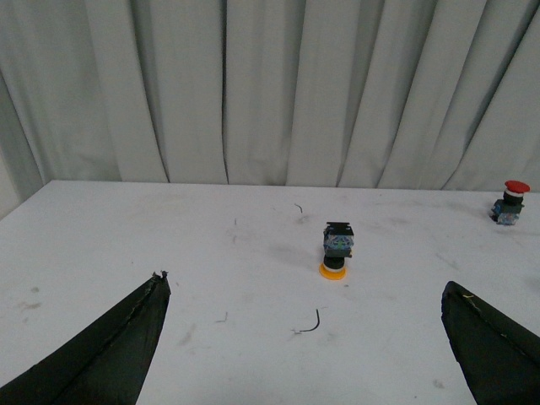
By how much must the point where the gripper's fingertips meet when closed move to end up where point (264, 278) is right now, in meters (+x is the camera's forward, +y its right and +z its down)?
(0.367, -0.017, 0.078)

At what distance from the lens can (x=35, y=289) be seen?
1.428ft

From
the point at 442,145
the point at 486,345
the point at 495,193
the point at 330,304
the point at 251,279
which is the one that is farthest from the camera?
the point at 495,193

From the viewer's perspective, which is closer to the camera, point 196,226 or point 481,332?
point 481,332

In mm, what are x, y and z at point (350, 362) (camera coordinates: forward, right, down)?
(362, 86, 167)

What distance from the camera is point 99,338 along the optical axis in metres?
0.071

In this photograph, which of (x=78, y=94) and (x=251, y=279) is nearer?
(x=251, y=279)

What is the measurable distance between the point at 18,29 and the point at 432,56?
65.6 cm

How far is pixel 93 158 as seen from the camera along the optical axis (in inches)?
26.28

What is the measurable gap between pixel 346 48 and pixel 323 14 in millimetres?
63

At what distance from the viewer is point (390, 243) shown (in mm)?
550

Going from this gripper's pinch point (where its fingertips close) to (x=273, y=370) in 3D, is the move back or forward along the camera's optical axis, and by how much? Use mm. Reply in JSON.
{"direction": "forward", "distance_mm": 248}

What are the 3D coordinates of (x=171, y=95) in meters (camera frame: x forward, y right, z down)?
(0.581, -0.171, -0.194)

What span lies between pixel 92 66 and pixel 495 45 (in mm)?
668

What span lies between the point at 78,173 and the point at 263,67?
43.6cm

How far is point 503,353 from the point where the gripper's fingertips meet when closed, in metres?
0.053

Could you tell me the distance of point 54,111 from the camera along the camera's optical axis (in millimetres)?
601

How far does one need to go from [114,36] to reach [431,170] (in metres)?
0.621

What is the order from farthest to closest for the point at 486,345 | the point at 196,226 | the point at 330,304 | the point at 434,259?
1. the point at 196,226
2. the point at 434,259
3. the point at 330,304
4. the point at 486,345

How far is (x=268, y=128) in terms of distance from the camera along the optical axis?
625 millimetres

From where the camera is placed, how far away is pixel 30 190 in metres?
0.641

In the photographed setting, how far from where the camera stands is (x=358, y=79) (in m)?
0.575

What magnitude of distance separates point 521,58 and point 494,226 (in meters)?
0.284

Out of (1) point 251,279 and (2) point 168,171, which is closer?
(1) point 251,279

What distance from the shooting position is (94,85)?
22.92 inches

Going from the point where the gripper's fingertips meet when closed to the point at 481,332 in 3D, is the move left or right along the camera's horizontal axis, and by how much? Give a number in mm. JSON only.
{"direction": "right", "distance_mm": 44}

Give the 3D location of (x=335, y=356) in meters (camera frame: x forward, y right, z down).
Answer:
(0.367, 0.071, 0.163)
